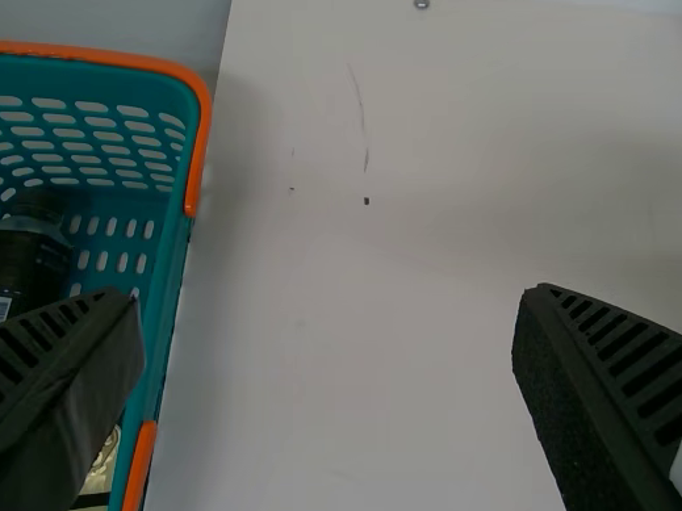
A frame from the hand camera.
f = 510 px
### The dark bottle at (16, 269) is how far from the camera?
Roughly 17.5 inches.

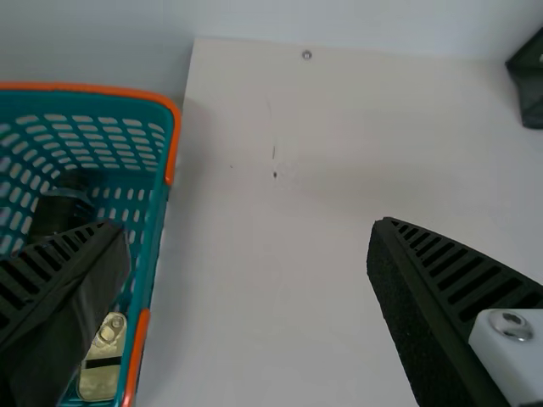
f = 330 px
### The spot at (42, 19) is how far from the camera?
Roughly 18.8 inches.

